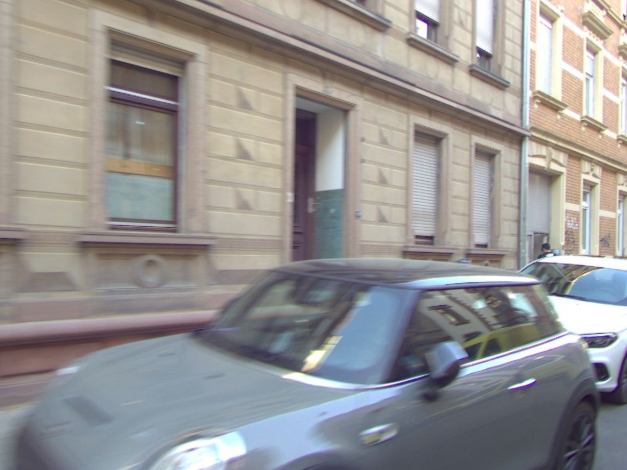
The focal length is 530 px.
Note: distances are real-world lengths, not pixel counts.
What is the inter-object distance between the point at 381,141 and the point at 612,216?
11271 mm

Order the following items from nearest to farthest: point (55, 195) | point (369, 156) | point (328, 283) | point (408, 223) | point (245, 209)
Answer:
point (328, 283), point (55, 195), point (245, 209), point (369, 156), point (408, 223)

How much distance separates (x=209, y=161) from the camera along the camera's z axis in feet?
20.2

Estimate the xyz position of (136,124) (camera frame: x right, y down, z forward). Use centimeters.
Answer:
(-208, -125, 606)

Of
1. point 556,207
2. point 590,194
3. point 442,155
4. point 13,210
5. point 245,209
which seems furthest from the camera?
point 590,194

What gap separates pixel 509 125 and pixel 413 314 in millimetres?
8379

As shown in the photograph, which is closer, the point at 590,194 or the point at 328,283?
the point at 328,283

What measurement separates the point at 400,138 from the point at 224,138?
367 centimetres

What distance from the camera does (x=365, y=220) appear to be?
326 inches

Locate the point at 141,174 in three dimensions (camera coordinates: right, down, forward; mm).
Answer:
(-2035, -693, 6116)

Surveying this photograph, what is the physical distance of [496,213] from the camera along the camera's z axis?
38.2 ft

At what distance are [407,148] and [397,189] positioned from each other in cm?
70

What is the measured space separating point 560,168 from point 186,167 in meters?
10.9

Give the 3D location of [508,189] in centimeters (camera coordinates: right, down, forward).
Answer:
(406, -92, 1181)

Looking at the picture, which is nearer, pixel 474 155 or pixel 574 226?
pixel 474 155

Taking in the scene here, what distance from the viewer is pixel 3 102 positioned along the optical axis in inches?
176

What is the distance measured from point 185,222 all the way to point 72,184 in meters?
1.41

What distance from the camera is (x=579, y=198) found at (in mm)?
14731

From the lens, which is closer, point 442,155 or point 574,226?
point 442,155

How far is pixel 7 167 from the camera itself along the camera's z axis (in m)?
4.46

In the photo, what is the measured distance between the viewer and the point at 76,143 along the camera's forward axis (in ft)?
16.3

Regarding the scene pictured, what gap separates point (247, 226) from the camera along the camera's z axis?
6555 mm

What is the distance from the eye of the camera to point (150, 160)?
20.5 ft
